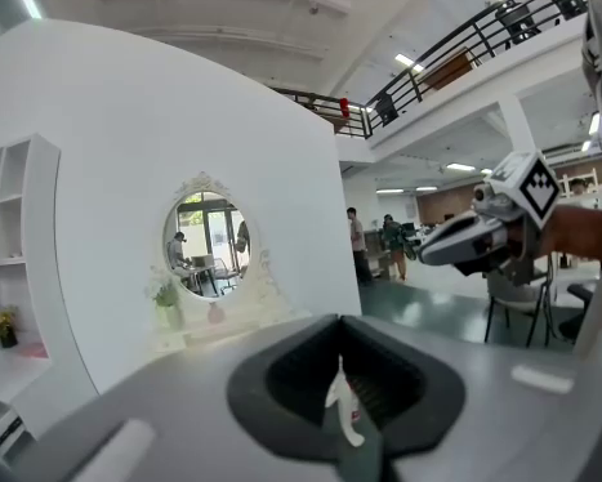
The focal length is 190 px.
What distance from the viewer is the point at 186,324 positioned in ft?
3.136

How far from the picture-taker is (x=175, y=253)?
0.991m

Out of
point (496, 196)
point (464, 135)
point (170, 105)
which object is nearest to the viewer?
point (496, 196)

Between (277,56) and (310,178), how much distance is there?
4.501 metres

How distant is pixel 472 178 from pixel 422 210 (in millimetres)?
1753

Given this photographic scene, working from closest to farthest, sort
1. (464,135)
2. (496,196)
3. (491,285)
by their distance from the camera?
(496,196)
(491,285)
(464,135)

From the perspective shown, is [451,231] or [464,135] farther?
[464,135]

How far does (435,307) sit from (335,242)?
2.014 m

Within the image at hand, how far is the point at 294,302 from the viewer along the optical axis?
3.874ft

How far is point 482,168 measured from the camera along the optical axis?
3476mm

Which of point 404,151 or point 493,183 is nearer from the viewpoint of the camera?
point 493,183

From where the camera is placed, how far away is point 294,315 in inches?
41.94

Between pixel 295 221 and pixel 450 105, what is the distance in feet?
7.587

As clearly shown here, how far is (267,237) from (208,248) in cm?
33.4

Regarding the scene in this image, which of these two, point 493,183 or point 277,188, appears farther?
point 277,188

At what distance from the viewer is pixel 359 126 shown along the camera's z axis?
3135mm

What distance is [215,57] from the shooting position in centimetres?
328.1

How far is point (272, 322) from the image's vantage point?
3.291 ft

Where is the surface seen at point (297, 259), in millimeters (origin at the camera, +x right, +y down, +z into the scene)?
(-25, 115, 1198)

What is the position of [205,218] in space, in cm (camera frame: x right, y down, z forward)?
(-53.0, -11.6, 104.0)

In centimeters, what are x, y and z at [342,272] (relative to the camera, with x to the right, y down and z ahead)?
(28.3, 22.4, 132.5)

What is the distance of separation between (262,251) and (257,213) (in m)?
0.222

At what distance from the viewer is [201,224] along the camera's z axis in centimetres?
103.5
